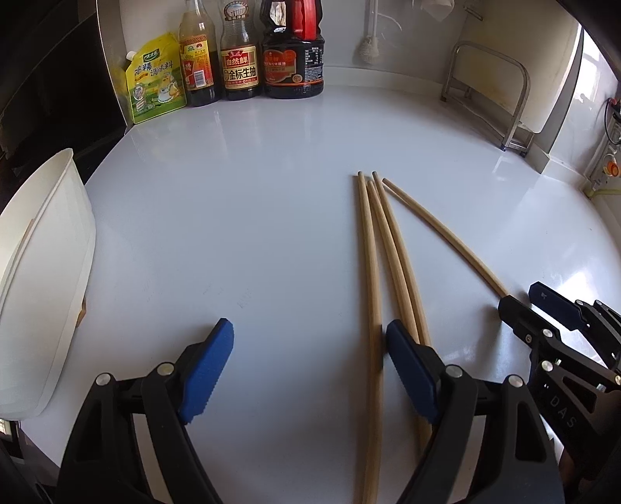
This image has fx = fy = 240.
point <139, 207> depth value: 17.9 centimetres
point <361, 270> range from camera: 14.3 centimetres
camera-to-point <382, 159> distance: 21.2 centimetres
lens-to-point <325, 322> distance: 12.5 centimetres
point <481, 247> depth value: 15.5 centimetres
